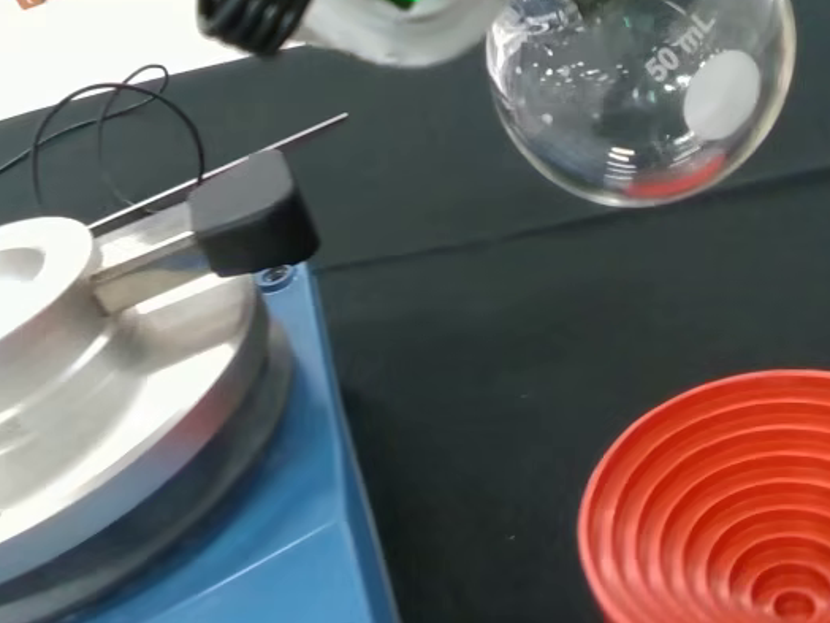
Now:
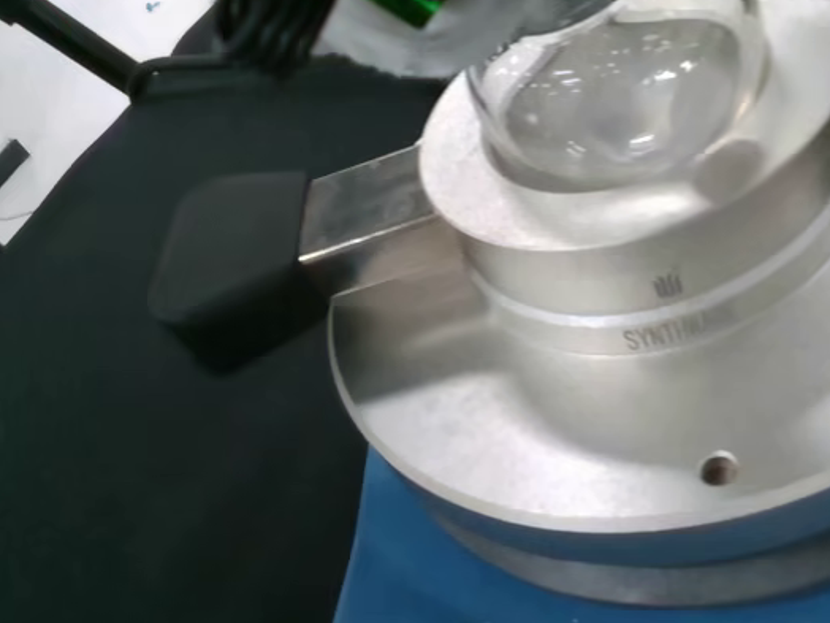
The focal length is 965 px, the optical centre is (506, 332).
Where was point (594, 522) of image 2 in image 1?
out of view
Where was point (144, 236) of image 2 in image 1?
out of view
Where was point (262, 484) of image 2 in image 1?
out of view
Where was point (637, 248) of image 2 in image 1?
out of view
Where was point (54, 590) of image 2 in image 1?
out of view
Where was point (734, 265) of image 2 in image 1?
[12, 394]
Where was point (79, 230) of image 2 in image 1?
out of view
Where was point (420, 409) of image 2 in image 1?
out of view
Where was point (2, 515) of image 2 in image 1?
out of view
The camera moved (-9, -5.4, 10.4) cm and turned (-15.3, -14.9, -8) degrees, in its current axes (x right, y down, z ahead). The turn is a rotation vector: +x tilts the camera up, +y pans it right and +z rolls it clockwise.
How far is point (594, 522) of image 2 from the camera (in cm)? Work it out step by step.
Match in image 1: out of view, so can't triangulate
Depth ~ 14.9 cm
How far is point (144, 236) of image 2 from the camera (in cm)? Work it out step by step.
Match in image 1: out of view, so can't triangulate
Depth ~ 43.1 cm
